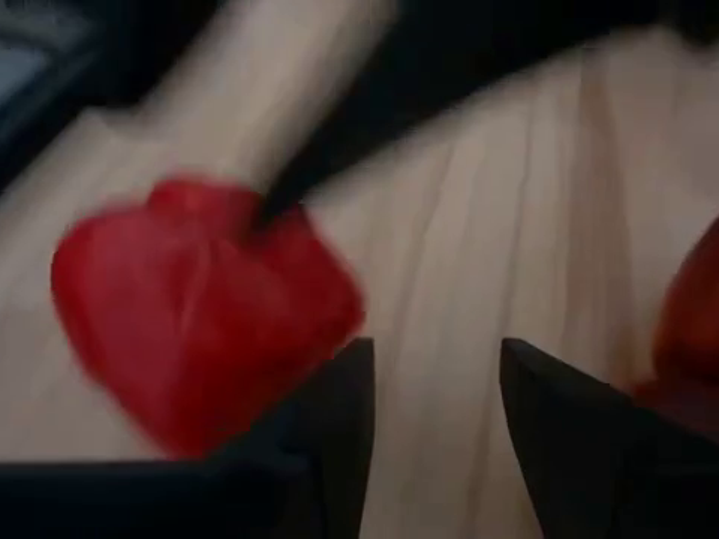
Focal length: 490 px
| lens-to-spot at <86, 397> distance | 16.8 cm. |
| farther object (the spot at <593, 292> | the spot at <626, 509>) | The spot at <593, 292>. |
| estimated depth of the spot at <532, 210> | 21.3 cm. |
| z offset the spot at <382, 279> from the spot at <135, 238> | 5.3 cm. |
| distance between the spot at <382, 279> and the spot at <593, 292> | 8.6 cm. |
